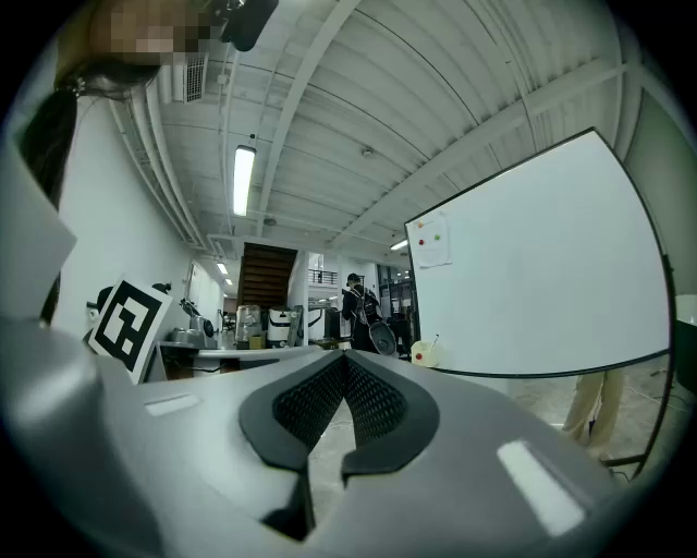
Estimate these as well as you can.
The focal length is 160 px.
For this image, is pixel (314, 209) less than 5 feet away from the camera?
No
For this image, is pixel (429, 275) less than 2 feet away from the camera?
No
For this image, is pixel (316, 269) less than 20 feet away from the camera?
Yes
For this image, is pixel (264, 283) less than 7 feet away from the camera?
No
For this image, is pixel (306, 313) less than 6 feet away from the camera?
No
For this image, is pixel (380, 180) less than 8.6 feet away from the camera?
Yes
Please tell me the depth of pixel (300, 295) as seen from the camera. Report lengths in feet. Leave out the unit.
11.4
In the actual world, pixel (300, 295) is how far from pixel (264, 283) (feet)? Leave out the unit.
4.0
